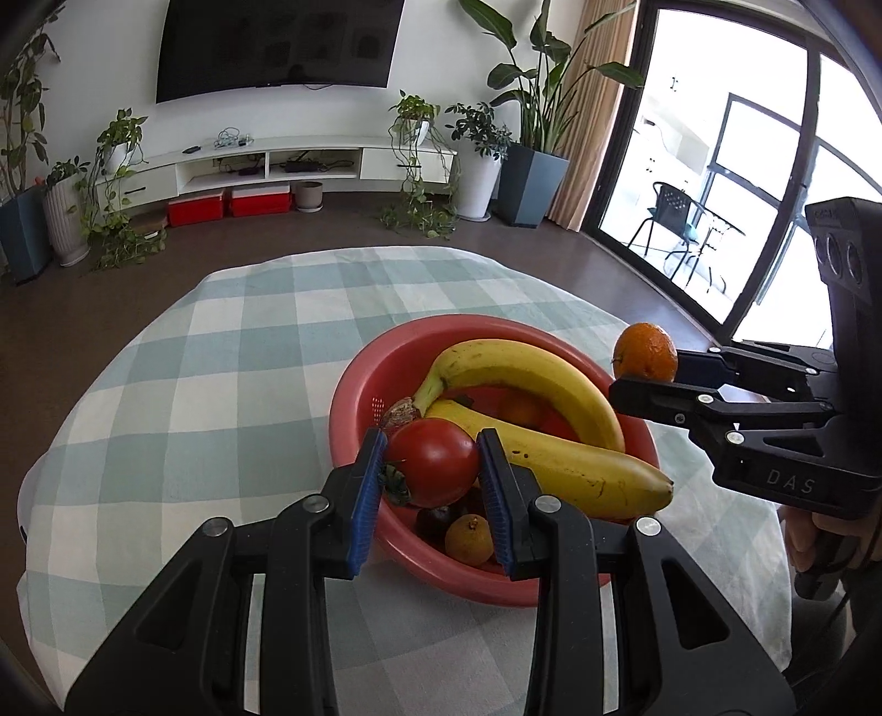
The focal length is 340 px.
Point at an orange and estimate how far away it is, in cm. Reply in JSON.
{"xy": [645, 353], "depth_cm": 13.8}
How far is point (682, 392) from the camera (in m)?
0.12
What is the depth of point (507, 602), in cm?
10.5
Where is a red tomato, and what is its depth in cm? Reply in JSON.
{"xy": [433, 461], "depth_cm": 10.4}
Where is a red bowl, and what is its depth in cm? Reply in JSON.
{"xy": [386, 357], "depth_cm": 20.2}
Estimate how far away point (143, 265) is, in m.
1.11
